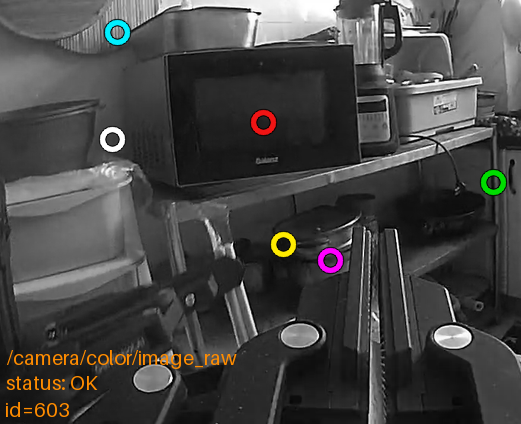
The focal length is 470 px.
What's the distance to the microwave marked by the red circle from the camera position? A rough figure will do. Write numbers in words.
Ninety-three centimetres
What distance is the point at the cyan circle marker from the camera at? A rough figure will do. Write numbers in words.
One hundred eleven centimetres
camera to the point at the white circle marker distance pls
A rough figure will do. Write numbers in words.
One hundred sixteen centimetres
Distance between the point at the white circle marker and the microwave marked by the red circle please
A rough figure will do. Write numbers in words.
Forty-six centimetres
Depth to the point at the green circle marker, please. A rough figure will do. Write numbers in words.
One hundred fifty centimetres
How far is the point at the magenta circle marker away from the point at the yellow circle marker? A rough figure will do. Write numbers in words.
Thirteen centimetres
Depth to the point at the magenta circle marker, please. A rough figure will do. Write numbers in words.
One hundred fourteen centimetres
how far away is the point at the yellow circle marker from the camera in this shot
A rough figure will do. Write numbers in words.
One hundred twenty centimetres
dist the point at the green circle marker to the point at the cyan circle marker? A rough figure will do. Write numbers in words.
One hundred thirty-one centimetres
